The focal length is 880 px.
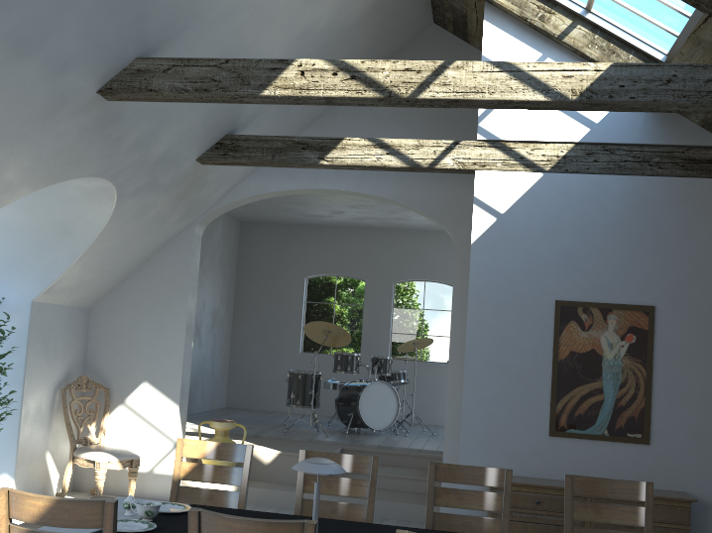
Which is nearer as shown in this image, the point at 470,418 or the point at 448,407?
the point at 470,418

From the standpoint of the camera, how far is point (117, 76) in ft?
18.0

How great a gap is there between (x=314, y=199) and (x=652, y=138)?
17.1ft

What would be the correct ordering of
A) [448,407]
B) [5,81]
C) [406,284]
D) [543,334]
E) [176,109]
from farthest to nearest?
[406,284]
[448,407]
[543,334]
[176,109]
[5,81]

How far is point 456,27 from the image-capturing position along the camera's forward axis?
325 inches

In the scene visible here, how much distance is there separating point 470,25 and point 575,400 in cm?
347

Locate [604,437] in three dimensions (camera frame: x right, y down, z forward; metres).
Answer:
(1.88, 1.30, 6.74)

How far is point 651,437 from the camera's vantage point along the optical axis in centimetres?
670

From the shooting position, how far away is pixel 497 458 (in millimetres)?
6839

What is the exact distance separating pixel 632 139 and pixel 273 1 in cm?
298

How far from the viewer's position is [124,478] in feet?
28.0

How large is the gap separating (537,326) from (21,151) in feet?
13.1

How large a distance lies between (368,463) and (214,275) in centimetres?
813

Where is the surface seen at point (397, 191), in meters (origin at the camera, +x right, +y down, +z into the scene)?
(0.39, -0.72, 8.44)

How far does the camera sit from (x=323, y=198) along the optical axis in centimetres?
1116

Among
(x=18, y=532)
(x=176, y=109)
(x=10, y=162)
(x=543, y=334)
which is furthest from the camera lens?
(x=543, y=334)

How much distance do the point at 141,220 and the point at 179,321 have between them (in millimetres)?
1303

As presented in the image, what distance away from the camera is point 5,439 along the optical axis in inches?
296

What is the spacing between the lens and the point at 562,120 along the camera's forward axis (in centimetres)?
702

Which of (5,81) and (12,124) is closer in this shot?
(5,81)

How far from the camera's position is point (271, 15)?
6.20 meters

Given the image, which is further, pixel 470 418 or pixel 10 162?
pixel 470 418

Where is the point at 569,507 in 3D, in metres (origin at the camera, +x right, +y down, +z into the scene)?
(1.16, 1.31, 4.82)
